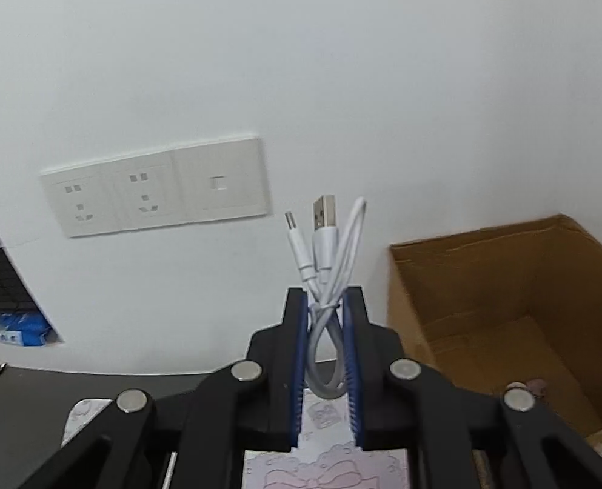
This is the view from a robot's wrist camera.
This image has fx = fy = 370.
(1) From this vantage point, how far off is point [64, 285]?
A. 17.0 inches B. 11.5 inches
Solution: A
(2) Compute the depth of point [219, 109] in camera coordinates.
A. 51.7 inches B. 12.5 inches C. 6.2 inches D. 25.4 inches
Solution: B
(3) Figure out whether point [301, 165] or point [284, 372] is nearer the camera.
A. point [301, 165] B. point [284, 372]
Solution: B
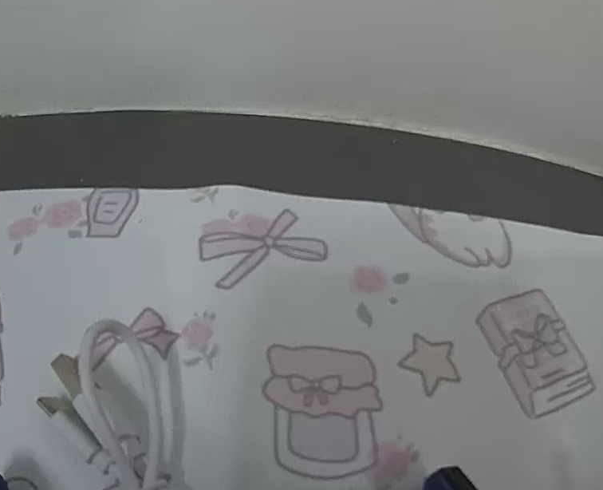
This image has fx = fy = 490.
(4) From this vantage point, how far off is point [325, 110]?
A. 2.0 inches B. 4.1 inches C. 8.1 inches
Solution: C
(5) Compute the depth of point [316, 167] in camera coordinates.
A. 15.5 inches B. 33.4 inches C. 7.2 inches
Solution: C
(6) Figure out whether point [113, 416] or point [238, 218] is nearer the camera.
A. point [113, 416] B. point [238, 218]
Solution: A
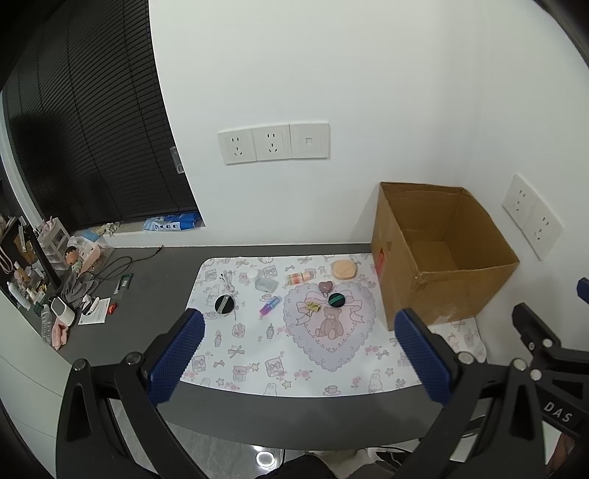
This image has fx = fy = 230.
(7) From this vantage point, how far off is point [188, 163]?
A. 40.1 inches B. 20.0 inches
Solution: B
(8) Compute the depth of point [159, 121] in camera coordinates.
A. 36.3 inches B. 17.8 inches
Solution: B
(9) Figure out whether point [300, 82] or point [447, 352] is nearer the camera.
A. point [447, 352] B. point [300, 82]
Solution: A
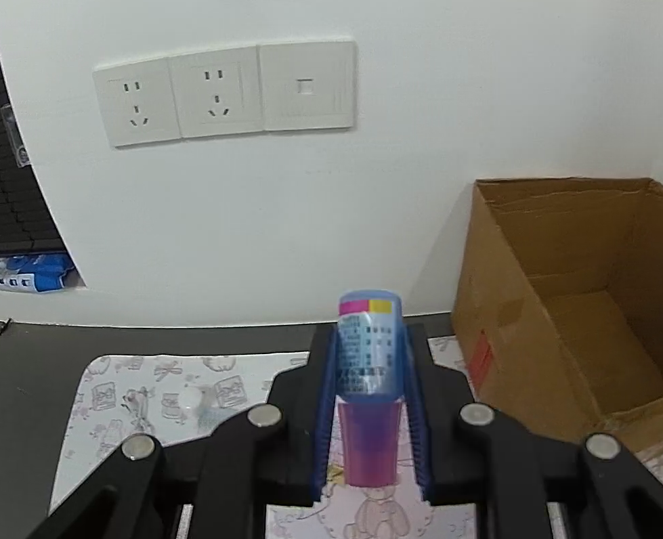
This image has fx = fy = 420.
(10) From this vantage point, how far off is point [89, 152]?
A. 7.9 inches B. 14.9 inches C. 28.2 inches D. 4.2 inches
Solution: B
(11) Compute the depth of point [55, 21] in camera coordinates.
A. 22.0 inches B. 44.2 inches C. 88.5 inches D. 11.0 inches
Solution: D
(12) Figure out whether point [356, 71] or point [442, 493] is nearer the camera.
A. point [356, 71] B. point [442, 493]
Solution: B
